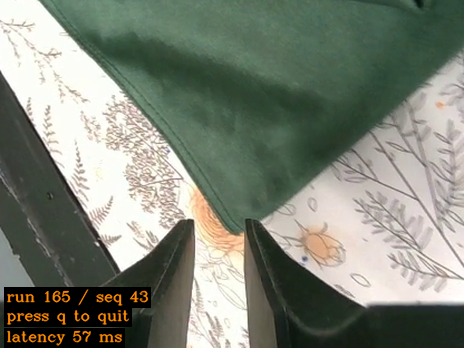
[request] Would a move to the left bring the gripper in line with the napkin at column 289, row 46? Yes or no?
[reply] no
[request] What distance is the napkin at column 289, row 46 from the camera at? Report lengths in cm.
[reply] 17cm
